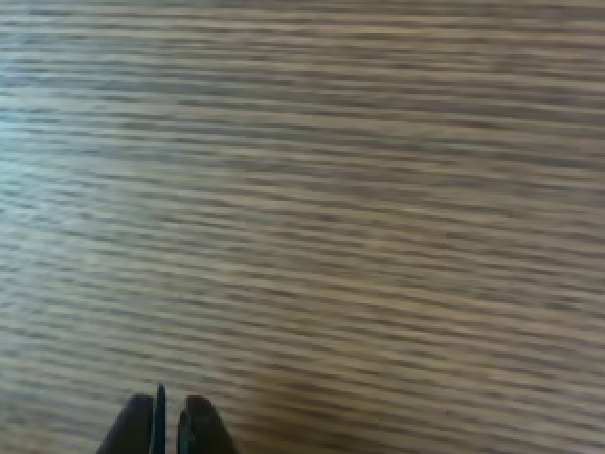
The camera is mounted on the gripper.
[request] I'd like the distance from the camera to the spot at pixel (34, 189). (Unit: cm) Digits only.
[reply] 11.9
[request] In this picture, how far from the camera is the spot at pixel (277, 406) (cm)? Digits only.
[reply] 11.6
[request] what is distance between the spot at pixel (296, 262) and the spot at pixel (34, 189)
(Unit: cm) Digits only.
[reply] 5.0
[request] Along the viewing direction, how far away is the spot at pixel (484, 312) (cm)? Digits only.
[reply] 11.3
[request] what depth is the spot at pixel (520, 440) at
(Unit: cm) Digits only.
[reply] 11.3
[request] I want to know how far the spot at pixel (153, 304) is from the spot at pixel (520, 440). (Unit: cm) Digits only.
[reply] 6.1
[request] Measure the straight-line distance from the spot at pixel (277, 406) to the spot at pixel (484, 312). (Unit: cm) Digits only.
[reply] 3.6
